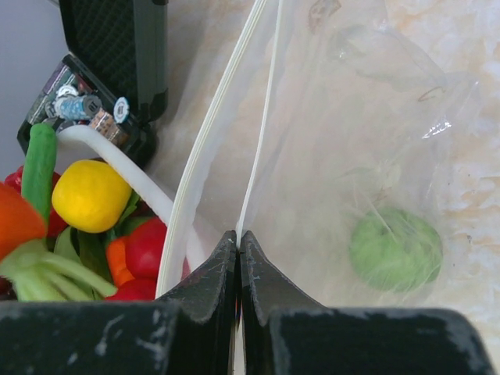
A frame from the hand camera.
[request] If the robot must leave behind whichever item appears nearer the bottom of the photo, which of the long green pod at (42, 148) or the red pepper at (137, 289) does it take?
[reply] The long green pod.
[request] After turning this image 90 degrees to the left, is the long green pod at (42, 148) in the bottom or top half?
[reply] Bottom.
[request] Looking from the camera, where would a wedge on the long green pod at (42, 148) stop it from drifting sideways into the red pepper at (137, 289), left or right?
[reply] Right.
